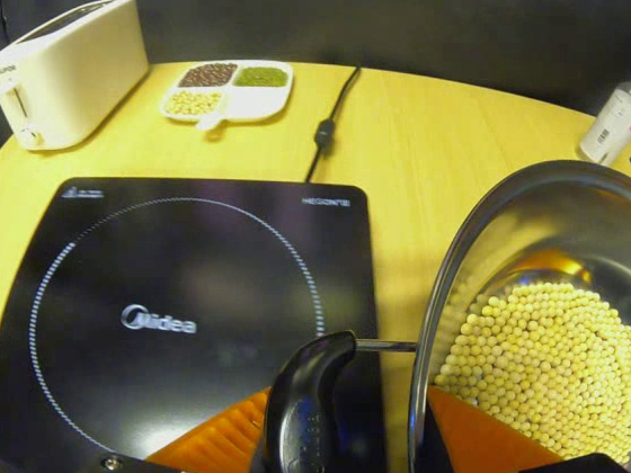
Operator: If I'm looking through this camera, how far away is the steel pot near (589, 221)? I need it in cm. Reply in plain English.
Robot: Close to 16.3 cm.
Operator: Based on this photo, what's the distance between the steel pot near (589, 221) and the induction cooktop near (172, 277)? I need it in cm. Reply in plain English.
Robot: Somewhere around 25.7 cm.
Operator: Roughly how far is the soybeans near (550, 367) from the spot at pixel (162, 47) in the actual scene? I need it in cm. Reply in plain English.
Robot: ~66.5 cm
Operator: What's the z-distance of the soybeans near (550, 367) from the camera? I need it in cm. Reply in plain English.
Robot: Maybe 15.6 cm.
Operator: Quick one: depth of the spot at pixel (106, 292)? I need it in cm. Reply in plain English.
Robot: The depth is 20.6 cm.
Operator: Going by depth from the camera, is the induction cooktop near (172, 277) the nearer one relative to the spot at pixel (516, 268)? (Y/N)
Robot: N
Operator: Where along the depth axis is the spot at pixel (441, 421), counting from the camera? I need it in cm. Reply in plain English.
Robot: It's 9.6 cm away.
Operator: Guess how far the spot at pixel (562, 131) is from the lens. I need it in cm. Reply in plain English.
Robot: Depth: 42.4 cm.
